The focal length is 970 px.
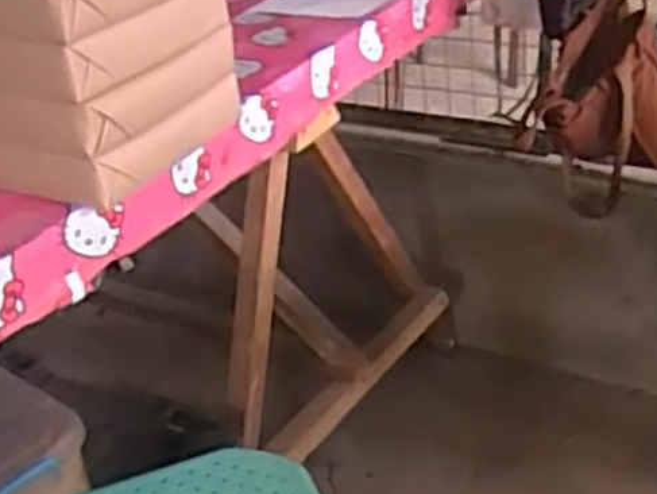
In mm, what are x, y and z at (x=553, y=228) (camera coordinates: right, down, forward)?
(423, -34, 1816)

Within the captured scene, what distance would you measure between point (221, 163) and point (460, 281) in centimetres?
87.1

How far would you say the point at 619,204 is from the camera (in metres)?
1.725

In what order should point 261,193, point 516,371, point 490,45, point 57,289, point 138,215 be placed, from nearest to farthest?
point 57,289 < point 138,215 < point 261,193 < point 490,45 < point 516,371

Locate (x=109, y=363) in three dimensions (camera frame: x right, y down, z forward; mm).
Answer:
(-503, 268, 2241)

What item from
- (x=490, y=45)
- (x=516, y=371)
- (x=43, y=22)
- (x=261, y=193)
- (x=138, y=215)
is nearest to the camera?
(x=43, y=22)

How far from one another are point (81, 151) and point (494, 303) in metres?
1.173

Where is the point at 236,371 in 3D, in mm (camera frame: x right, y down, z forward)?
(-154, 210, 1635)

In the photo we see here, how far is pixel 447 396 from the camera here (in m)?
1.989

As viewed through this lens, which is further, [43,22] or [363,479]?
[363,479]

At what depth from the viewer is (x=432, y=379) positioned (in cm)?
204.0

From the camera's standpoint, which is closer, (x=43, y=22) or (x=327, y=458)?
(x=43, y=22)

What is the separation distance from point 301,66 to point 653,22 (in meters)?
0.649

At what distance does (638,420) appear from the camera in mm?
1852

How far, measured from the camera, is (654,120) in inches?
62.52

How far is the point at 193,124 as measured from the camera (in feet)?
3.684

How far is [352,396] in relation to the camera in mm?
1769

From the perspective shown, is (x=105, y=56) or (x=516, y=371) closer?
(x=105, y=56)

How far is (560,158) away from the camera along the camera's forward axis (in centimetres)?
181.8

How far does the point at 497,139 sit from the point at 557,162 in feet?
0.407

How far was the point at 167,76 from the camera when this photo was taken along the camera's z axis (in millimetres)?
1077

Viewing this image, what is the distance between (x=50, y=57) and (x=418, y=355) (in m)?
1.293

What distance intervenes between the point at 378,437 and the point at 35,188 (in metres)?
1.099
